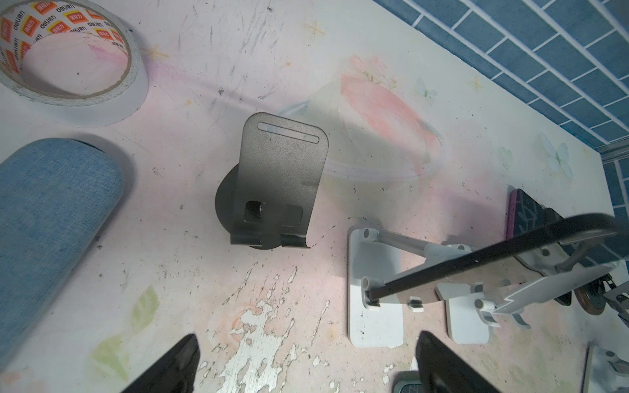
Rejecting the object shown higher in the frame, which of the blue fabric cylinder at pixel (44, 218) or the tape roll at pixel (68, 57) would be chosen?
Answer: The blue fabric cylinder.
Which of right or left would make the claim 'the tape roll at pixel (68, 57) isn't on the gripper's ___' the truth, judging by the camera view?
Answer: Right.
